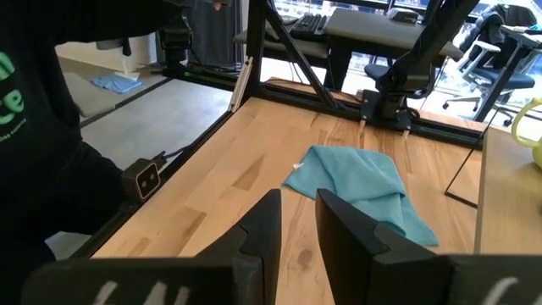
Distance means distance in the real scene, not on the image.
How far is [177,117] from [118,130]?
0.453m

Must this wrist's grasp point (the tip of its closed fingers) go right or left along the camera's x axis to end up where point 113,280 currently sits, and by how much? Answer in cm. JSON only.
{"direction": "left", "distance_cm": 3.1}

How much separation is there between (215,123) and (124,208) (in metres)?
0.289

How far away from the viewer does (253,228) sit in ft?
0.233

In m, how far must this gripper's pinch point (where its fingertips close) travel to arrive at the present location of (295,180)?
0.390

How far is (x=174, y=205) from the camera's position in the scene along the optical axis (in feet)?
1.391

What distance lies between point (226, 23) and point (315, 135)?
271.4cm

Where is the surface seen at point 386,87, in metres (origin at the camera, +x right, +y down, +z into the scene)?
(0.266, -0.159, 0.664)

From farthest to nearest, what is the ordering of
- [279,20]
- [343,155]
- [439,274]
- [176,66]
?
[176,66] > [279,20] > [343,155] > [439,274]

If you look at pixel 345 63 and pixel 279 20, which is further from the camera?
pixel 345 63

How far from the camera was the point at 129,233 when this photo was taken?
1.231 ft

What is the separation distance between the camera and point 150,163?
41.2 centimetres

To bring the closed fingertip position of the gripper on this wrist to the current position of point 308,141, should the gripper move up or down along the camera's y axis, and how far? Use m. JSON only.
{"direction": "up", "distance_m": 0.044}

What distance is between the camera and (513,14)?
267.8 cm

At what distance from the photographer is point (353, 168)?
50.0 centimetres

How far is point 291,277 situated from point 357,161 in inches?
9.86

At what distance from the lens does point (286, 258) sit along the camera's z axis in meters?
0.375

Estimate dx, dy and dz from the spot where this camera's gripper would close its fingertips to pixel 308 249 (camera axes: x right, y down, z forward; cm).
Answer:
(3.5, 11.7, 27.9)

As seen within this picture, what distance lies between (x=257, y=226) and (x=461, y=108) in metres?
3.753

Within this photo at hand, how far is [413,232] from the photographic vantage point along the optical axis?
1.397 ft

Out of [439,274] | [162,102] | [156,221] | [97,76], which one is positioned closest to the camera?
[439,274]

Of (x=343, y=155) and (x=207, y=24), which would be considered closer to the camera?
(x=343, y=155)

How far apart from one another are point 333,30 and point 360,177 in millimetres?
655

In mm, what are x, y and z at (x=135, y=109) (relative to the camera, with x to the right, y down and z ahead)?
(-1182, -369, 2304)

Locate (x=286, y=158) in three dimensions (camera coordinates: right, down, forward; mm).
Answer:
(21, 9, 557)

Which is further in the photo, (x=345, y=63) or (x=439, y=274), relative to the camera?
(x=345, y=63)

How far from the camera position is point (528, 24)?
2.657m
